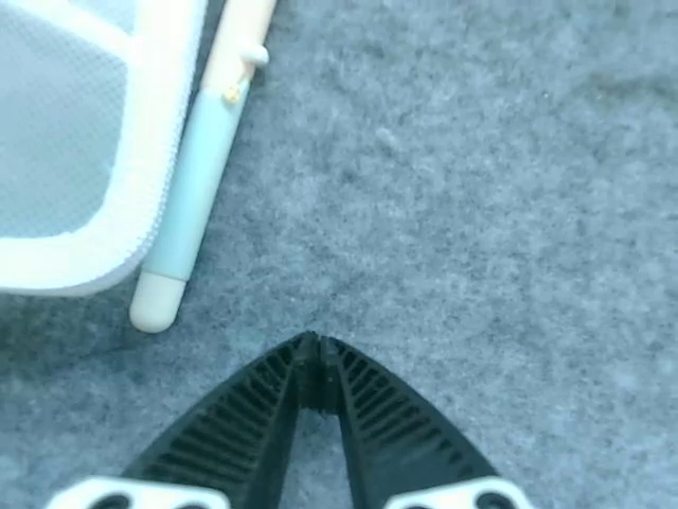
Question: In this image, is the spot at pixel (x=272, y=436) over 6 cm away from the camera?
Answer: yep

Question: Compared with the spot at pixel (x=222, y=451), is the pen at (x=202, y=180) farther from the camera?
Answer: yep

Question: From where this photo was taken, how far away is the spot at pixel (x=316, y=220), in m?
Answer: 0.129 m

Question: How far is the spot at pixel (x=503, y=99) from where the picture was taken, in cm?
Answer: 13.1 cm

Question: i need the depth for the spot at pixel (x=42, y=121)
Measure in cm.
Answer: 13.0 cm

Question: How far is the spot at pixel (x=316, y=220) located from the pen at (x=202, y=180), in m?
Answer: 0.031 m

